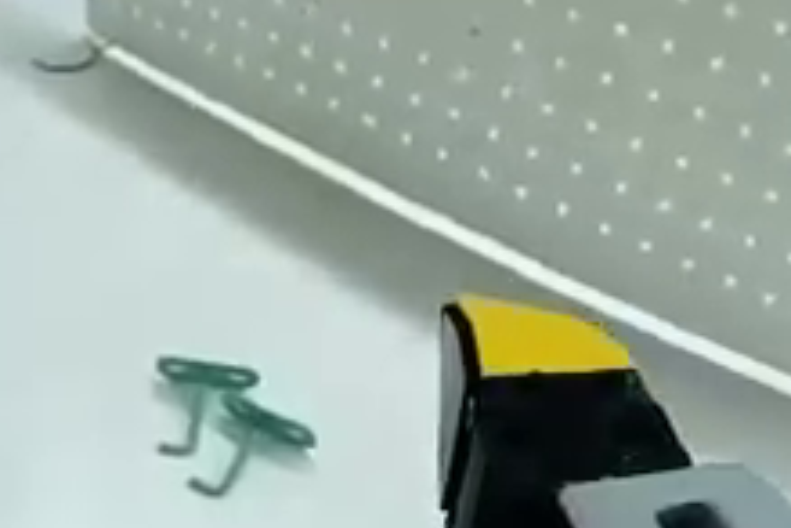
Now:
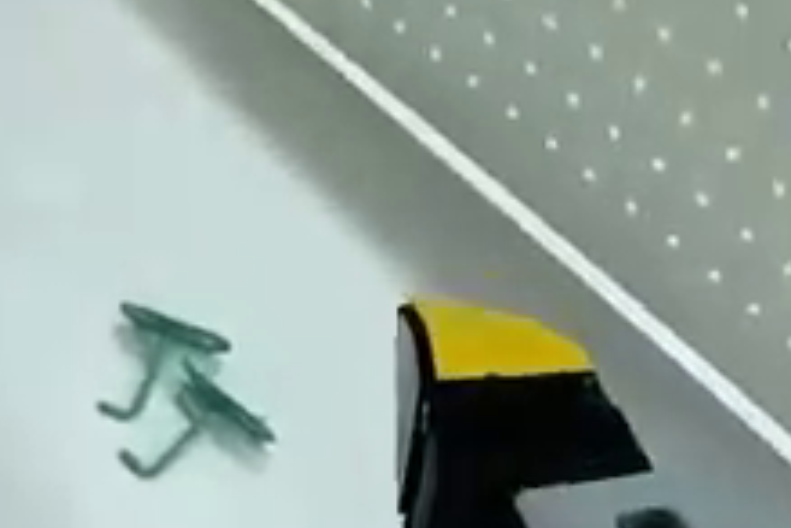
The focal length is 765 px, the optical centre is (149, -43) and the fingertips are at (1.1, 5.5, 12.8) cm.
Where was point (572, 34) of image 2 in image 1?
[484, 81]
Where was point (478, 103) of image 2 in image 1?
[413, 154]
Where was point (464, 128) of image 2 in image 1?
[404, 177]
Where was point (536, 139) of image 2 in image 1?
[468, 172]
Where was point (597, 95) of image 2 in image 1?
[514, 125]
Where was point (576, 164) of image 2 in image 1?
[507, 185]
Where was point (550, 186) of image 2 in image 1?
[488, 207]
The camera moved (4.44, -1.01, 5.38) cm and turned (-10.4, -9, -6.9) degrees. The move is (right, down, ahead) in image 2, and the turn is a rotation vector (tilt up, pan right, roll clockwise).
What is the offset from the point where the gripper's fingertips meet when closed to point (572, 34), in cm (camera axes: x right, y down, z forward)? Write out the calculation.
Match in image 1: (484, 81)
Lens distortion: too large to triangulate
Depth by eye ≈ 28.9 cm
Right of the camera ≈ 18.0 cm
Down from the camera ≈ 3.3 cm
From the fingertips = (right, down, depth) - fingertips = (18.0, 3.3, 28.9) - (1.1, 5.5, 12.8) = (16.9, -2.2, 16.1) cm
Is that point where the fingertips would close? no
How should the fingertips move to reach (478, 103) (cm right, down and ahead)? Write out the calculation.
Match in image 1: (413, 154)
Lens distortion: too large to triangulate
Depth by eye ≈ 34.2 cm
Right of the camera ≈ 16.0 cm
Down from the camera ≈ 7.1 cm
From the fingertips = (right, down, depth) - fingertips = (16.0, 7.1, 34.2) - (1.1, 5.5, 12.8) = (14.9, 1.6, 21.4) cm
Is that point where the fingertips would close? no
